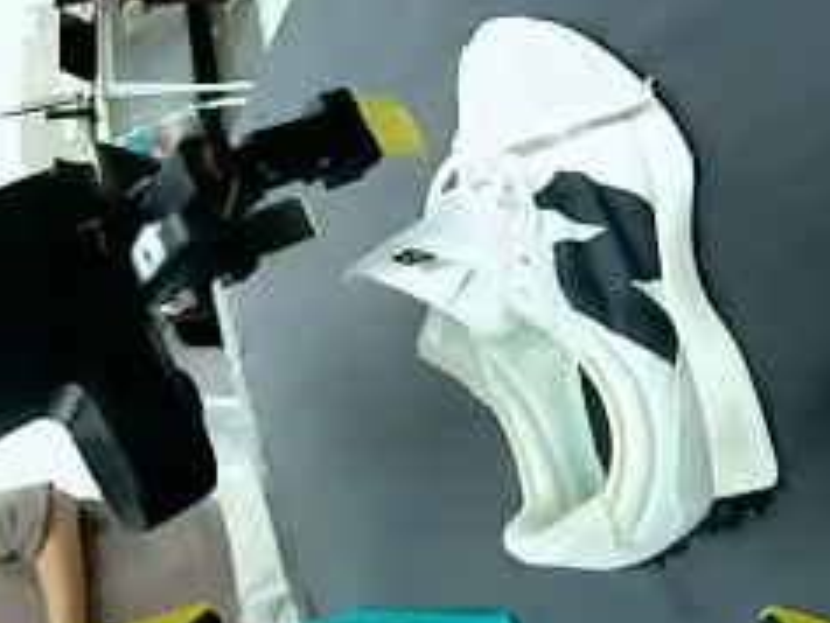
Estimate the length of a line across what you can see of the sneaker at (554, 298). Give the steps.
Real size ≈ 13.9 cm
Opposite edges: (434, 366), (691, 223)
Apparent size = √((691 − 434)² + (366 − 223)²) = 294 px
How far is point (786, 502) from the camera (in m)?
0.323
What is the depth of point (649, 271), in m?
0.330
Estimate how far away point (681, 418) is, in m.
0.311
